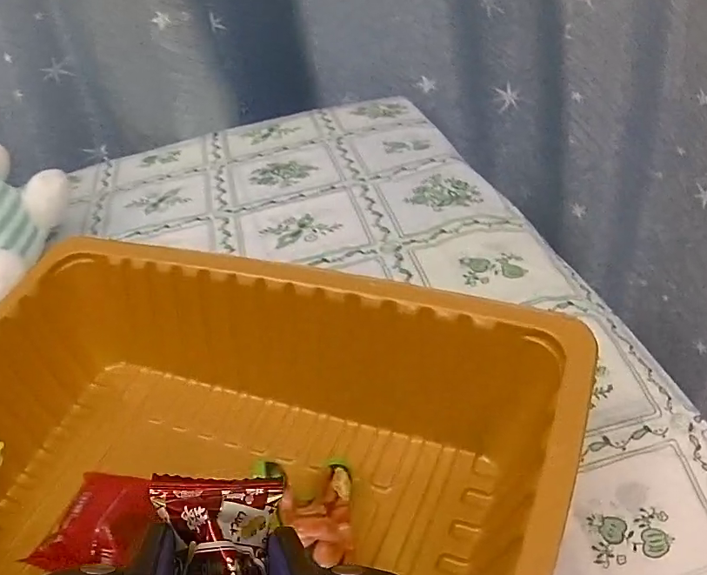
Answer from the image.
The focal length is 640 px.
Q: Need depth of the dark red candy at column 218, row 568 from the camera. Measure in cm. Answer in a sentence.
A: The dark red candy at column 218, row 568 is at a depth of 12.2 centimeters.
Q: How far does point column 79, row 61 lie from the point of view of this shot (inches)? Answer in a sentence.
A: The range from the camera to point column 79, row 61 is 24.2 inches.
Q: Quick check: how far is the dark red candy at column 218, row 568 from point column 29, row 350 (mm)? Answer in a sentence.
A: The segment joining the dark red candy at column 218, row 568 and point column 29, row 350 has a length of 220 millimeters.
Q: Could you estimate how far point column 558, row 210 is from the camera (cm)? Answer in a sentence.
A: The range from the camera to point column 558, row 210 is 72.8 centimeters.
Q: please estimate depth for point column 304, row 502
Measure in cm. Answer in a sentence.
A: The camera is separated from point column 304, row 502 by 26.1 centimeters.
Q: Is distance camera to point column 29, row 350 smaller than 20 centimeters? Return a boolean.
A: False
